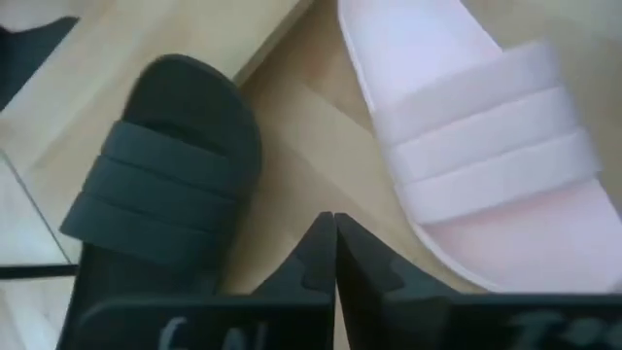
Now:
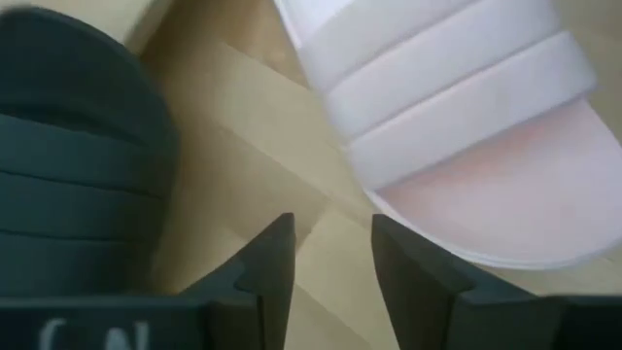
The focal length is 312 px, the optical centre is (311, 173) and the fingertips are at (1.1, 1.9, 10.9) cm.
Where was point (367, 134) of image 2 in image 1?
[420, 182]
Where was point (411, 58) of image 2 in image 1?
[463, 133]
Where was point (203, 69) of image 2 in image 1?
[284, 102]
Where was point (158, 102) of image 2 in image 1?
[252, 130]
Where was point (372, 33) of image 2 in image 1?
[436, 110]
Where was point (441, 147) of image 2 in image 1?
[477, 201]
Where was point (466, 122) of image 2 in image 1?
[498, 186]
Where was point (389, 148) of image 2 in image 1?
[436, 195]
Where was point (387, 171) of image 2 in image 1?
[433, 212]
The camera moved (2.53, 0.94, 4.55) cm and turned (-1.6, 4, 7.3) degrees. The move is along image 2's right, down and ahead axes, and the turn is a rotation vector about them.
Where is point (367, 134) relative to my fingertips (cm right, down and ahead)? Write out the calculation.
Same point in image 1: (420, 182)
Lens distortion: small
Without the rotation = (420, 182) rotated by (1.6, -4, -7.3) degrees = (396, 161)
Shift in x = 396 - 367 = 29 px
Pixels from centre = 396 - 311 = 85 px
Depth = (focal length * move right - pixels from centre * move ahead) / shift = (312 * 2.53 - 85 * 4.55) / 29 = (789.36 - 386.75) / 29 = 402.61 / 29 = 13.9 cm
Right of the camera = (x - centre x) * depth / focal length = (367 - 311) * 13.9 / 312 = 2.5 cm
Down from the camera = (y - centre y) * depth / focal length = (134 - 173) * 13.9 / 312 = -1.7 cm
From the fingertips = (right, down, depth) - fingertips = (2.5, -1.7, 13.9) - (1.1, 1.9, 10.9) = (1.4, -3.6, 3.0) cm
Would the fingertips close on that exact spot? no
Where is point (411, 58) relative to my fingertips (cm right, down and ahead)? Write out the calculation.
Same point in image 1: (463, 133)
Lens distortion: small
Without the rotation = (463, 133) rotated by (1.6, -4, -7.3) degrees = (431, 108)
Shift in y = 108 - 58 = 50 px
Pixels from centre = 108 - 173 = -65 px
Depth = (focal length * move down - pixels from centre * move ahead) / shift = (312 * 0.94 - (-65) * 4.55) / 50 = (293.28 - (-295.75)) / 50 = 589.03 / 50 = 11.8 cm
Right of the camera = (x - centre x) * depth / focal length = (411 - 311) * 11.8 / 312 = 3.8 cm
Down from the camera = (y - centre y) * depth / focal length = (58 - 173) * 11.8 / 312 = -4.3 cm
From the fingertips = (right, down, depth) - fingertips = (3.8, -4.3, 11.8) - (1.1, 1.9, 10.9) = (2.7, -6.2, 0.9) cm
Would the fingertips close on that exact spot? no
